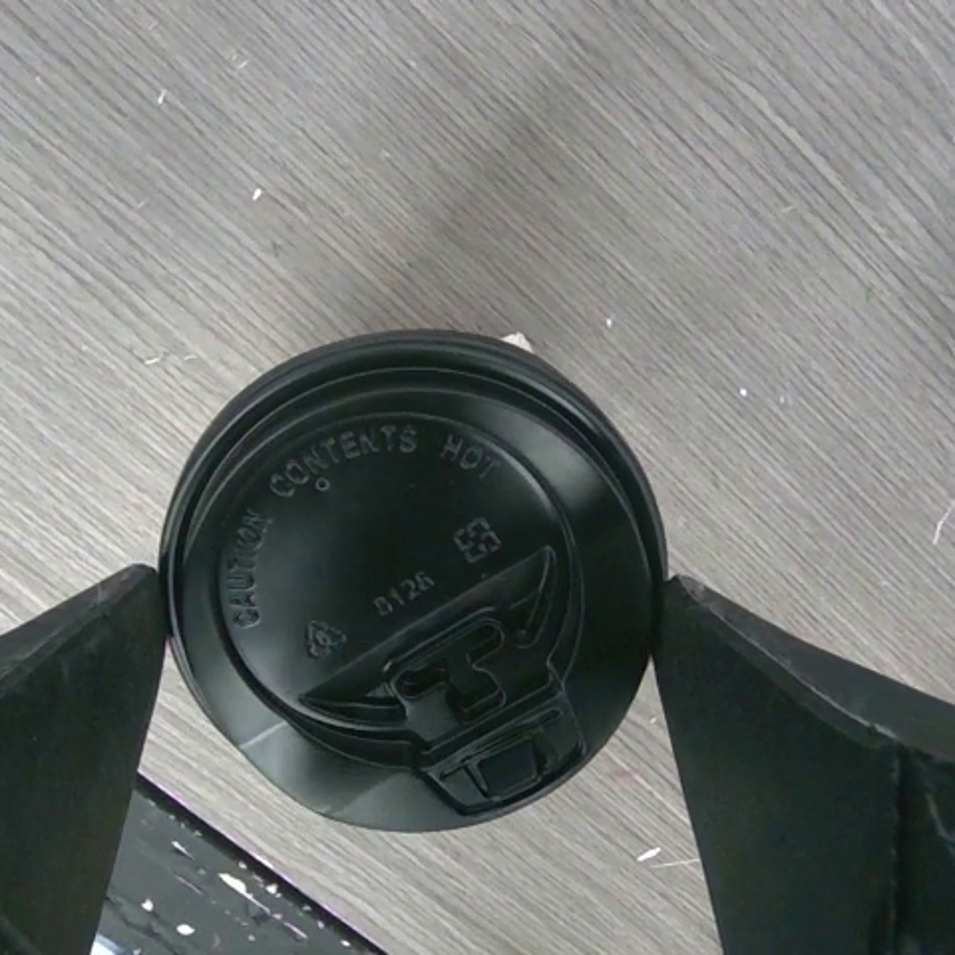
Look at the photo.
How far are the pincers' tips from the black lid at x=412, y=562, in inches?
Looks like 0.4 in.
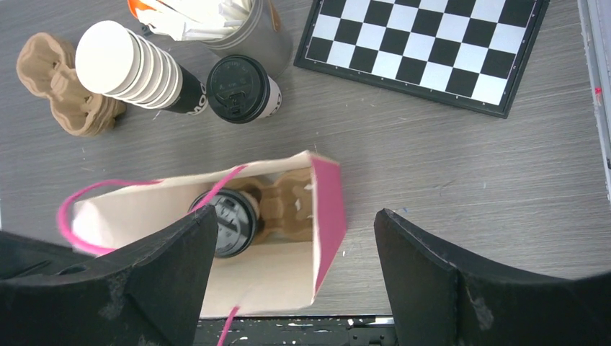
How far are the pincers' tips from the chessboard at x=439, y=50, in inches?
Looks like 15.9 in.
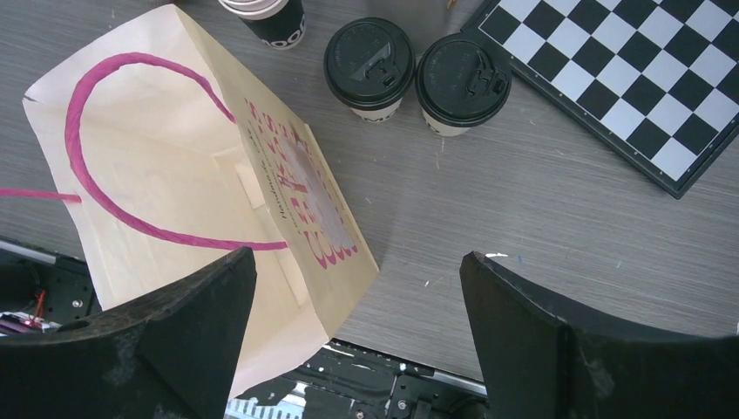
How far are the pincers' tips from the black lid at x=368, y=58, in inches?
Looks like 10.6 in.
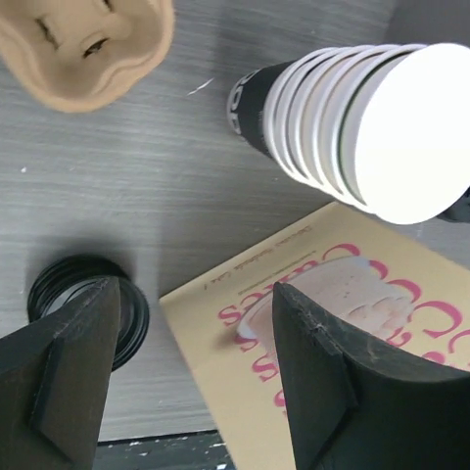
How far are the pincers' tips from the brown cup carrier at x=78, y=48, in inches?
Looks like 8.5 in.
